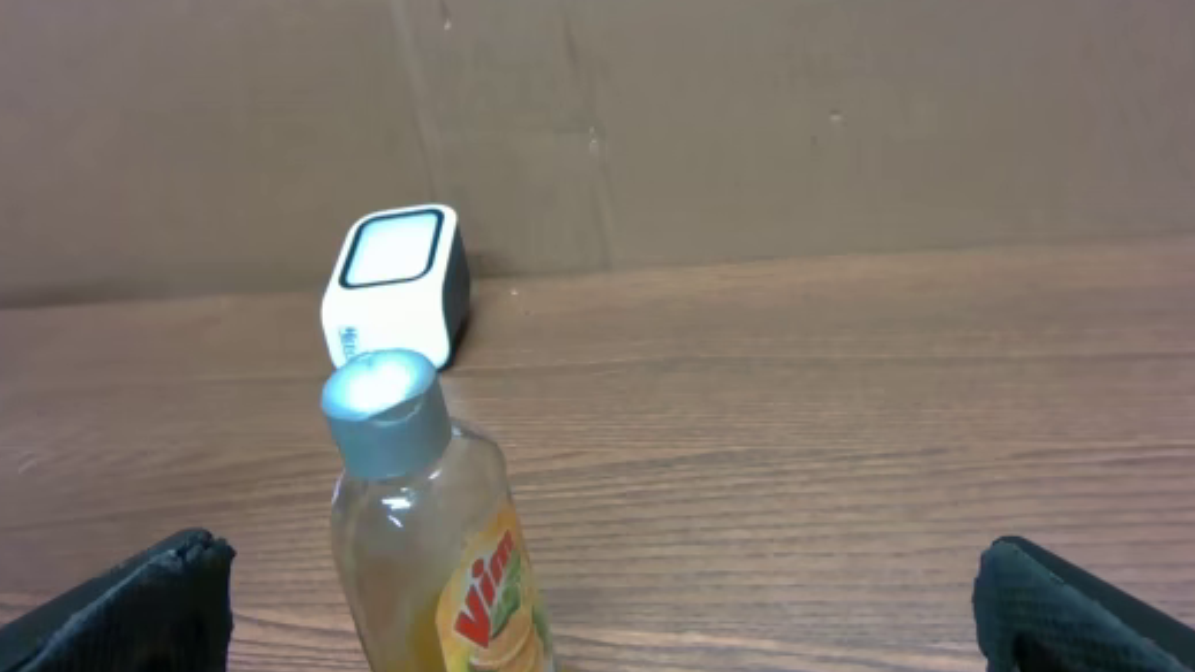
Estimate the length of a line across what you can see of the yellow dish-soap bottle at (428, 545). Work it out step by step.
Actual size ≈ 5.4 cm
Opposite edges: (338, 572), (517, 520)
Size in pixels = √((517 - 338)² + (572 - 520)²) = 186 px
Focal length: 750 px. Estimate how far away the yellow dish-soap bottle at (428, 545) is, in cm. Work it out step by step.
Distance = focal length · actual size / size in pixels = 750 · 5.4 / 186 = 21.8 cm
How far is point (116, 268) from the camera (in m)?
0.79
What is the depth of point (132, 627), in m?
0.08
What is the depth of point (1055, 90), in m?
0.53
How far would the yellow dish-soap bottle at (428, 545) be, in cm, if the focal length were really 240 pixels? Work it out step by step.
Distance = focal length · actual size / size in pixels = 240 · 5.4 / 186 = 7.0 cm
